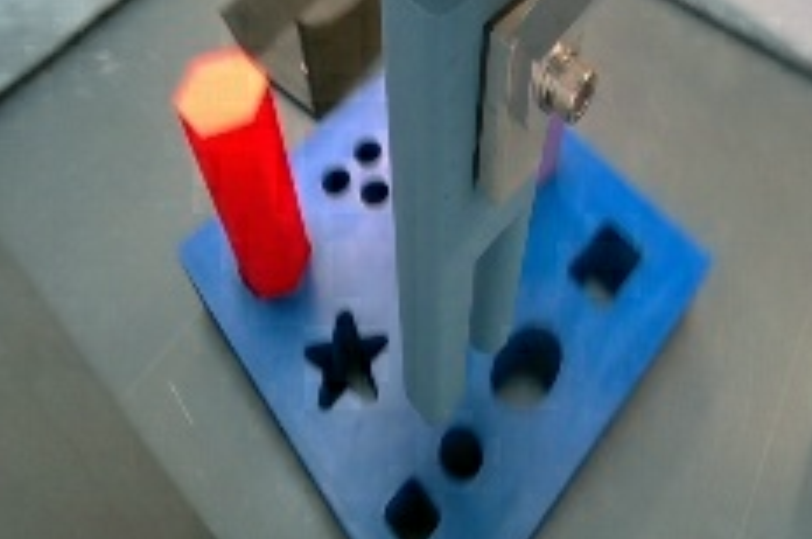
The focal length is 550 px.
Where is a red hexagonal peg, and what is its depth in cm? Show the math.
Pixel: (225, 106)
Endpoints: (210, 187), (285, 159)
Size in the image = √((285 - 210)² + (187 - 159)²) = 80 px
Real size ≈ 3.6 cm
Depth = focal length · real size / size in the image = 550 · 3.6 / 80 = 24.8 cm
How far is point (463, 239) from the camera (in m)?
0.173
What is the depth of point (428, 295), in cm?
17.8
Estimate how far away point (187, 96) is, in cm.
24.2
